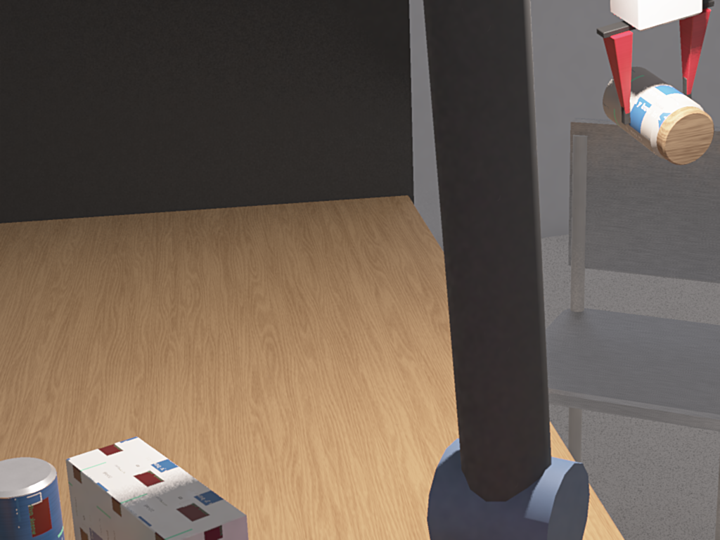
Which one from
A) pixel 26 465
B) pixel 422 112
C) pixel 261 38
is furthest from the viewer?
pixel 422 112

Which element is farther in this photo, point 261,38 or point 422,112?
point 422,112

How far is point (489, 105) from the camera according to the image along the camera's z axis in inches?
36.07

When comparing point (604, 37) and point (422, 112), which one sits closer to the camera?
point (604, 37)

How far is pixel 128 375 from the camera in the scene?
5.464ft

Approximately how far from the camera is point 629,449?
302.7 centimetres

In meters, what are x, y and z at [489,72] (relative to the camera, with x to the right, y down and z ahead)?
(0.091, -0.139, 0.906)

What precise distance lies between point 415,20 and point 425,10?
337.6 cm

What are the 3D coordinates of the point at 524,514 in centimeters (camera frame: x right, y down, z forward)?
(13.4, 19.8, 104.9)

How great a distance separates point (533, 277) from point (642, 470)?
2.057 m

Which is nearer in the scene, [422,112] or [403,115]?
[403,115]

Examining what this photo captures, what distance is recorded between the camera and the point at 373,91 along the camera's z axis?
2.379 m

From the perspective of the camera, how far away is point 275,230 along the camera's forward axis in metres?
2.263

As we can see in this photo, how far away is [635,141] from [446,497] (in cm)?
150.9

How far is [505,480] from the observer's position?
105.1cm

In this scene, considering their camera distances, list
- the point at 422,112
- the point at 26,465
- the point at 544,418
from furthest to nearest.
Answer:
the point at 422,112 → the point at 26,465 → the point at 544,418

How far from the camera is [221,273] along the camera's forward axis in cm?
204.5

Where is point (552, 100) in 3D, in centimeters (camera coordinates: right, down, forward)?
(66.6, -58.5, 447.6)

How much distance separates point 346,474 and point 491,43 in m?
0.625

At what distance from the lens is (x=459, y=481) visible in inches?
42.61

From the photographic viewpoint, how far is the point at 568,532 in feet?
3.560

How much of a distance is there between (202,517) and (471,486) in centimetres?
27.1

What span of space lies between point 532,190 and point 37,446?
76.2 cm
